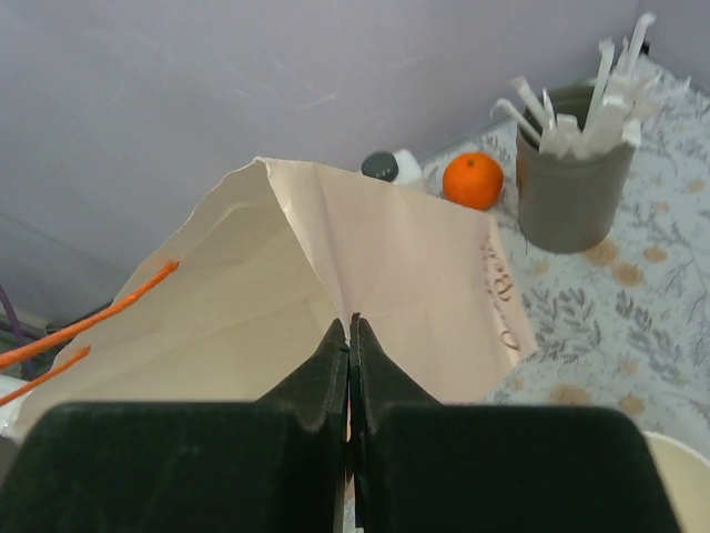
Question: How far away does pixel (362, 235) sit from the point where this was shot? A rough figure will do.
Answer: roughly 6 inches

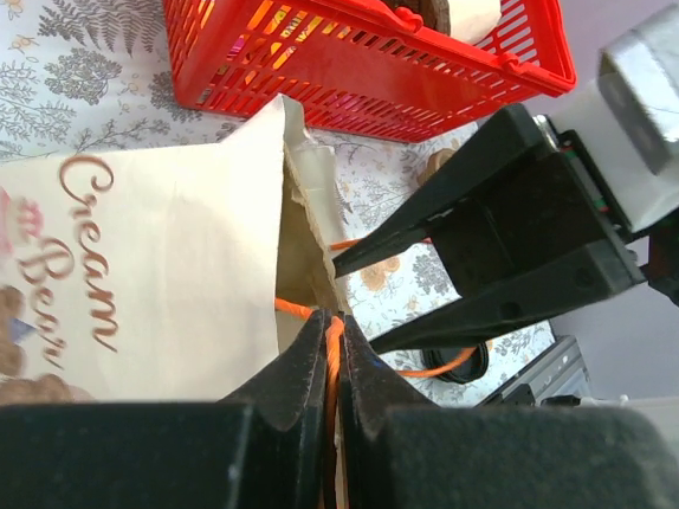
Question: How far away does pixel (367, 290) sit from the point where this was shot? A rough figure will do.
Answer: roughly 24 inches

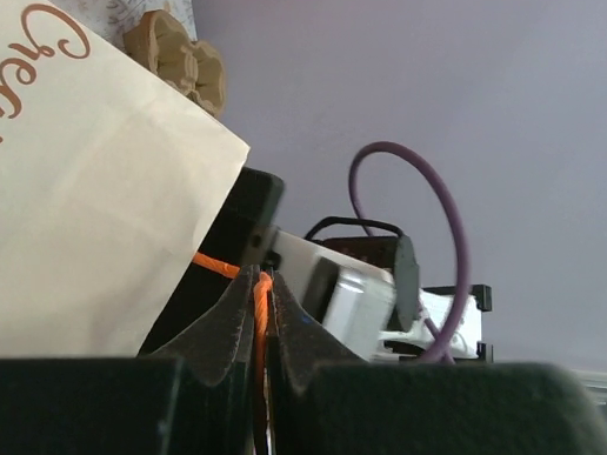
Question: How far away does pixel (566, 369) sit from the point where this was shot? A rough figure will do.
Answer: roughly 34 inches

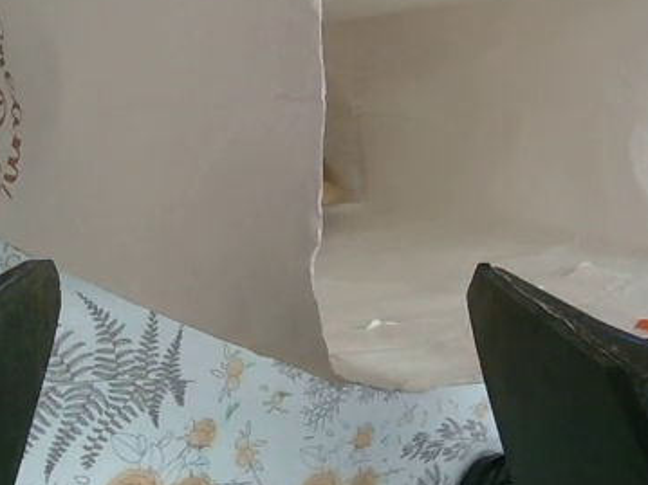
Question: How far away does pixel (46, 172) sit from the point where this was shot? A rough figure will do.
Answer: roughly 9 inches

